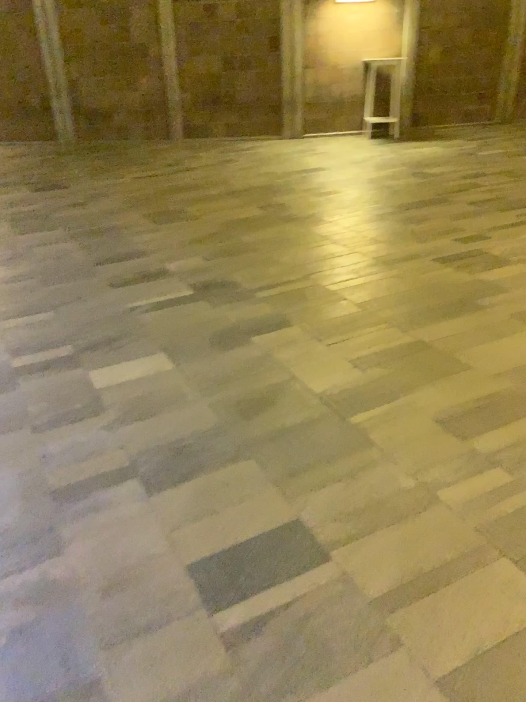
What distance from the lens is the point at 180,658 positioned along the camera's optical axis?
148 cm

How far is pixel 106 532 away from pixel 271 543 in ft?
1.76

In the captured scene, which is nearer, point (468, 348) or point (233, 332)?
point (468, 348)

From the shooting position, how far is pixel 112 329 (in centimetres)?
331

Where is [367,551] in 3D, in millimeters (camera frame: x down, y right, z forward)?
(637, 323, 1786)

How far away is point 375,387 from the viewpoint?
8.74ft

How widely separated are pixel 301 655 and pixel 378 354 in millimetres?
1707

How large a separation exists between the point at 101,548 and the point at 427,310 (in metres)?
2.30

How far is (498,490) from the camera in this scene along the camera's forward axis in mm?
2000

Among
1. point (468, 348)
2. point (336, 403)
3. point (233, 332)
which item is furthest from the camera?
point (233, 332)

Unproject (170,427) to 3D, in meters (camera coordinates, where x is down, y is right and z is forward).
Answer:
(0.35, -0.38, 2.42)

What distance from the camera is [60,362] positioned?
117 inches

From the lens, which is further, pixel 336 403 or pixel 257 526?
pixel 336 403

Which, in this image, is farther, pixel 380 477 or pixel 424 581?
pixel 380 477

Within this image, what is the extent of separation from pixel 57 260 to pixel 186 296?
1.39 meters

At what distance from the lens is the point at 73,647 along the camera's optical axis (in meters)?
1.52

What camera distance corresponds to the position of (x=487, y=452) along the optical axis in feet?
7.19

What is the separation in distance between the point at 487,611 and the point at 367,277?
8.58ft

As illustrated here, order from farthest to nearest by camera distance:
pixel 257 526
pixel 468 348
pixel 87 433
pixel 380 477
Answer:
pixel 468 348 > pixel 87 433 > pixel 380 477 > pixel 257 526

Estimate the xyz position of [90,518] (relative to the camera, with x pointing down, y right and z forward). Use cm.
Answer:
(59, -58, 196)

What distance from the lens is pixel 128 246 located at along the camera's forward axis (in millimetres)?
4738

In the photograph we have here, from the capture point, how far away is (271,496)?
2021 mm

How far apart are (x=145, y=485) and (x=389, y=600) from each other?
0.93 meters
